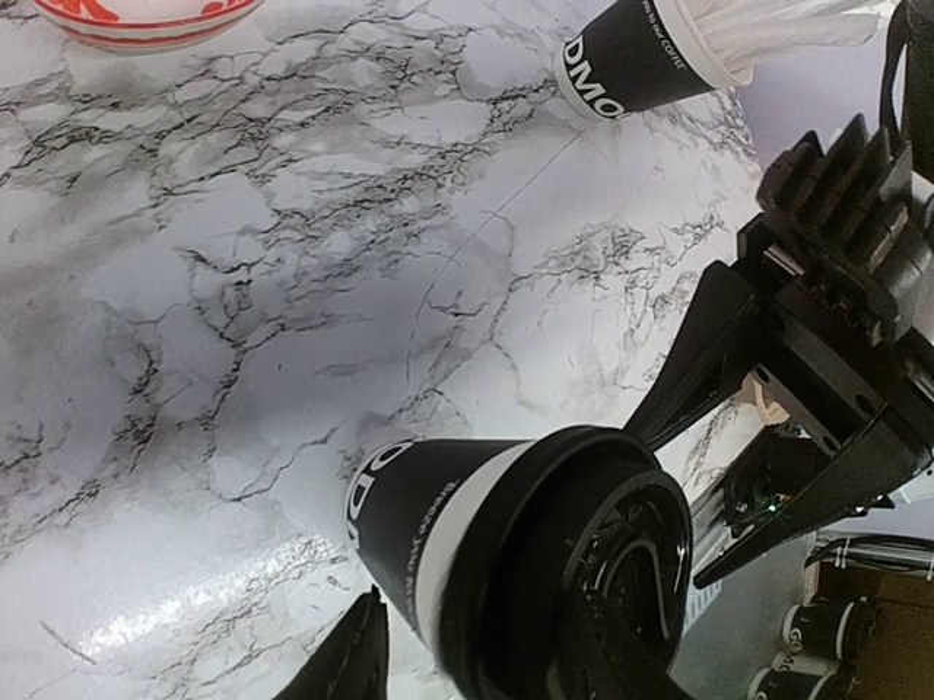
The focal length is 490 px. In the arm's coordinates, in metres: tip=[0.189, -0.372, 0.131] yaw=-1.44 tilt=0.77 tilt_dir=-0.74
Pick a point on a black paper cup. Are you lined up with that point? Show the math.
Black paper cup: at (644, 57)
Where the gripper would land if it went straight down: (463, 605)
Gap right in the picture ~ 0.151 m
Gap up in the picture ~ 0.223 m
Picture right, in the arm's axes = (cos(yaw), sin(yaw)) = (cos(-1.44), sin(-1.44)) = (0.130, -0.991)
Picture up, in the arm's axes = (-sin(yaw), cos(yaw)) = (0.991, 0.130)
Move = gap right * picture right + gap up * picture up = 0.151 * (0.130, -0.991) + 0.223 * (0.991, 0.130) = (0.241, -0.121) m
Goal = tip + move = (0.189, -0.372) + (0.241, -0.121) = (0.430, -0.493) m
Distance to move = sqrt(0.241**2 + (-0.121)**2) = 0.270 m
Lined up (within 0.02 m)? 0.270 >= 0.02, so no
